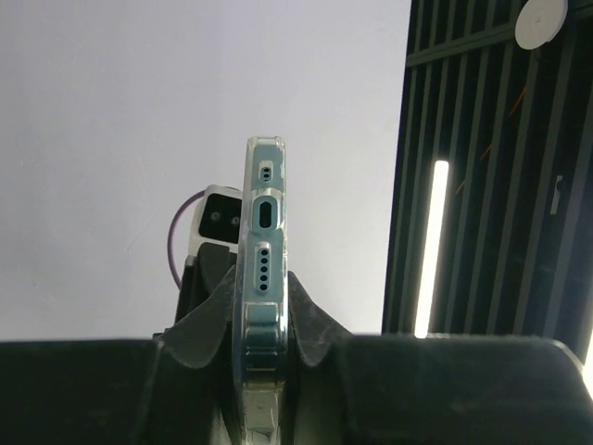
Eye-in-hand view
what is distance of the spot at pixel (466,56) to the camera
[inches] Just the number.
89.5
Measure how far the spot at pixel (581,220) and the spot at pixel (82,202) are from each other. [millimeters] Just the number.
1854
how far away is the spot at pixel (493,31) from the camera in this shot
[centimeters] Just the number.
208.7
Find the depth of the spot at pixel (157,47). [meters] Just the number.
0.735
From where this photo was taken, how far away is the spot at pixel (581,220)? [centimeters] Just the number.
171.6
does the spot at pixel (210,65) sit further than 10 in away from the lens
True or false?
True.
